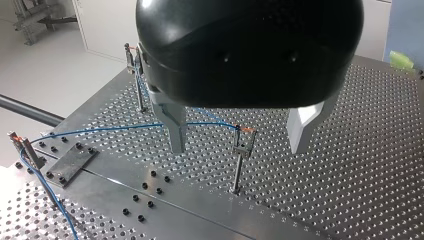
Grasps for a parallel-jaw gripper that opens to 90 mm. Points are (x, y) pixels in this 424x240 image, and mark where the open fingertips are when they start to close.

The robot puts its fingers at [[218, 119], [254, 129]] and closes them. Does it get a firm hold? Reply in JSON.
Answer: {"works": false, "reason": "misses"}

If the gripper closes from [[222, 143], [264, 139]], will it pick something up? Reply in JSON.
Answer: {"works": true}

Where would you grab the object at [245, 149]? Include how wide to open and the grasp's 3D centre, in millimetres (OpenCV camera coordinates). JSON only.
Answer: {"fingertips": [[227, 137], [260, 144]], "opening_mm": 54, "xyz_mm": [48, 23, 499]}

